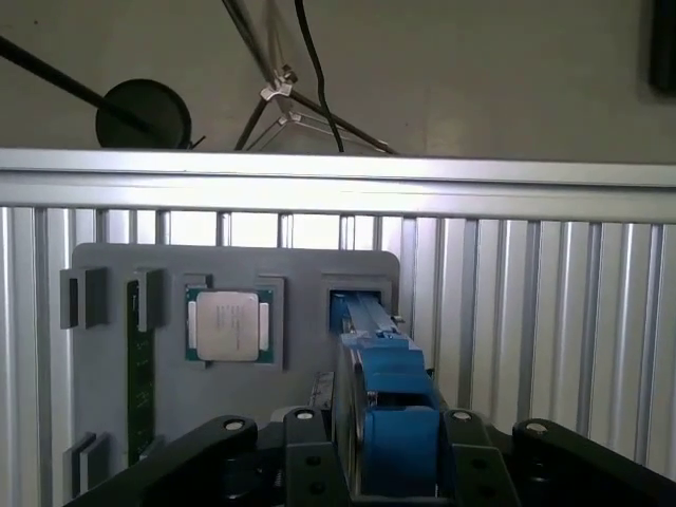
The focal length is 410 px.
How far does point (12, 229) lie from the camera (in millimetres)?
266

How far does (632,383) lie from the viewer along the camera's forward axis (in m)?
0.271

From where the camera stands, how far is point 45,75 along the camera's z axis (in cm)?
71.4

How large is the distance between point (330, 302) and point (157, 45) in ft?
3.598

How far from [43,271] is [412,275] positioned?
0.241 m

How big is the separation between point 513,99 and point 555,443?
1148mm

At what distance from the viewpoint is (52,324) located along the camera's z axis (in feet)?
0.883

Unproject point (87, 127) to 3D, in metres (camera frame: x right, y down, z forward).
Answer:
(-0.667, -0.340, 1.081)

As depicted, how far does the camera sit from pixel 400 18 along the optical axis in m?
1.056

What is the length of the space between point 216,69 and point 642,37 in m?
1.104

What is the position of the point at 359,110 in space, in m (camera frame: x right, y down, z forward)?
(0.051, -0.377, 1.069)

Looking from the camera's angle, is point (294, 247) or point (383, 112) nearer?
point (294, 247)

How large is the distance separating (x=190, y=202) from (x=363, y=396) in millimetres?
196

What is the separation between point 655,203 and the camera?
10.44 inches

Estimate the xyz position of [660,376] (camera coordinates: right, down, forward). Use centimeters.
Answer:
(21.2, 8.0, 27.1)

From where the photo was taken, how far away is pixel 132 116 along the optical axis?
992mm

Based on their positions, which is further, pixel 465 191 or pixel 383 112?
pixel 383 112

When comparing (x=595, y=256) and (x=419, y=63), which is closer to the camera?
(x=595, y=256)

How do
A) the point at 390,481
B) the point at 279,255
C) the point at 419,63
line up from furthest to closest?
the point at 419,63
the point at 279,255
the point at 390,481

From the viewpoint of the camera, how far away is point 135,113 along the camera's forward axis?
1.032 metres

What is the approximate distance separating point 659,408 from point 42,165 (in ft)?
1.421

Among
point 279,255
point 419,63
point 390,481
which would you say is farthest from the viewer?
point 419,63

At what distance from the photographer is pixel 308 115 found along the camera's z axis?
1.014 m
